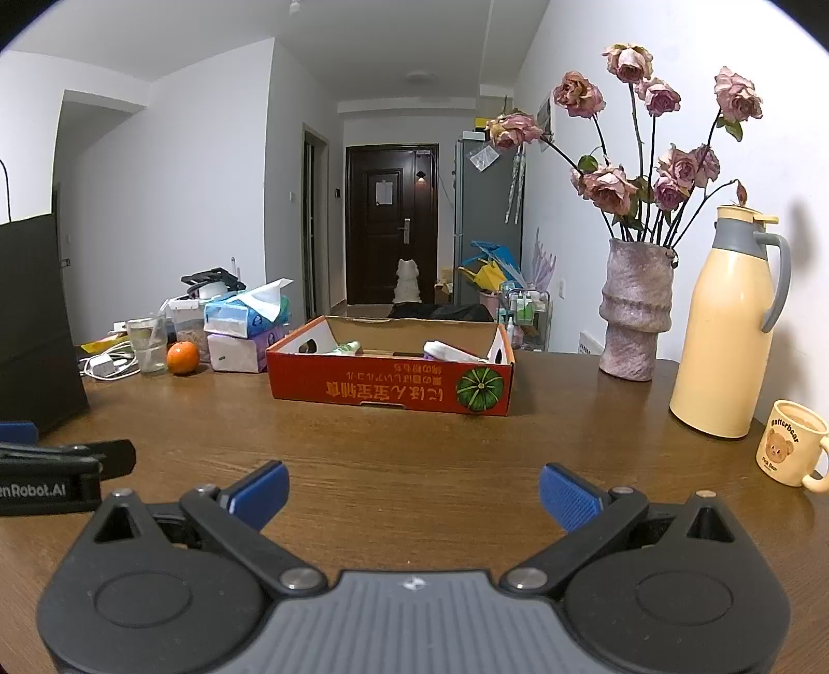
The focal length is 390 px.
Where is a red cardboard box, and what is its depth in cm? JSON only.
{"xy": [392, 373], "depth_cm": 48.2}
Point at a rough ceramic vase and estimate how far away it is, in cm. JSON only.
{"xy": [637, 291], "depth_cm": 54.8}
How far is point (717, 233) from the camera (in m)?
0.382
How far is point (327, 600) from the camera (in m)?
0.050
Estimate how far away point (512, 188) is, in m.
2.816
